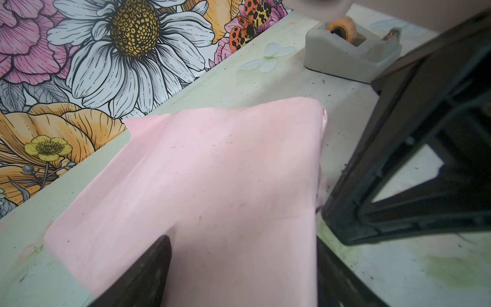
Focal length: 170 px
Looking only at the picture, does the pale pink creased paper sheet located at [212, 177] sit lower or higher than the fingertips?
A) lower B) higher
B)
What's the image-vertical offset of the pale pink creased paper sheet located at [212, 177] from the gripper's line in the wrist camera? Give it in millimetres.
up by 19 mm
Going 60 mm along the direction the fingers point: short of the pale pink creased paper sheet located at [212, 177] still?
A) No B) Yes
A)
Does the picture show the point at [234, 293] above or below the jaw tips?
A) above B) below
B)
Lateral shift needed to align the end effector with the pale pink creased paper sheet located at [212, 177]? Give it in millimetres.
left by 17 mm
